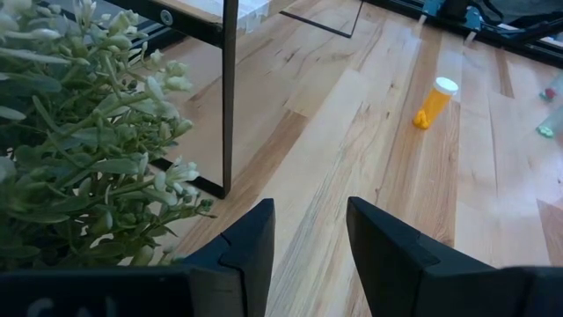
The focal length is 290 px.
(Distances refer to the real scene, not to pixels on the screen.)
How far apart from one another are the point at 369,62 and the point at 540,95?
0.310 meters

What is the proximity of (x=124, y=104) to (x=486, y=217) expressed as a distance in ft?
1.079

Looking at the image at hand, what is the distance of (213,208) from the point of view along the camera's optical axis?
0.239m

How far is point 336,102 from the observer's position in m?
0.370

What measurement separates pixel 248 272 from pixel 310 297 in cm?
16.0

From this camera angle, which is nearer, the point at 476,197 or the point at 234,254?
the point at 234,254

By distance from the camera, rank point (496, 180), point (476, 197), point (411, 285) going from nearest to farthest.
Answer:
point (411, 285) → point (476, 197) → point (496, 180)

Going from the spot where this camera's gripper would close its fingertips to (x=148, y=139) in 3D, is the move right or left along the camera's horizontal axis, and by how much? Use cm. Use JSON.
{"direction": "left", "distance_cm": 5.9}

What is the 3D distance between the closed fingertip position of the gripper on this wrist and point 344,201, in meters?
0.165

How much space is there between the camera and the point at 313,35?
491mm

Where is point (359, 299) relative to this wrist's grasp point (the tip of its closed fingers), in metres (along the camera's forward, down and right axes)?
(0.099, 0.083, 0.045)

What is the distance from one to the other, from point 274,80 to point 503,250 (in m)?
0.310

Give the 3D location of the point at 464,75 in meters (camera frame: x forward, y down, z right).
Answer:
(0.489, -0.149, 0.311)

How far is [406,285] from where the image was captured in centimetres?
6.4

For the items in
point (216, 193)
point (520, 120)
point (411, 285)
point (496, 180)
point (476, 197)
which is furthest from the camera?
point (520, 120)

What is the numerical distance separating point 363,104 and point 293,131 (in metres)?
0.120

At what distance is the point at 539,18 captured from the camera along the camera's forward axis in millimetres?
588

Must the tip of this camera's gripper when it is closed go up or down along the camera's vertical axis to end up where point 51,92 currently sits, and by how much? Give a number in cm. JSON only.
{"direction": "up", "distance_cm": 4.1}

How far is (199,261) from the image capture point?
0.061 metres

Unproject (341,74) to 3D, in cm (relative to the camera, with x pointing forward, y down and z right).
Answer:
(42.1, -12.9, 8.5)

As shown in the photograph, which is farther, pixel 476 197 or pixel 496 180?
pixel 496 180

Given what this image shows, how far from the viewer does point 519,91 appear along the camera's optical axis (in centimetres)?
48.5

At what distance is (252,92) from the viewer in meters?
0.354

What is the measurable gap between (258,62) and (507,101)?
400 millimetres

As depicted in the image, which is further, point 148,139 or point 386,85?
point 386,85

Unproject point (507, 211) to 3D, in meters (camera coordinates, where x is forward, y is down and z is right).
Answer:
(0.294, 0.052, 0.232)

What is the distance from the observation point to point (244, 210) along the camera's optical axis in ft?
0.794
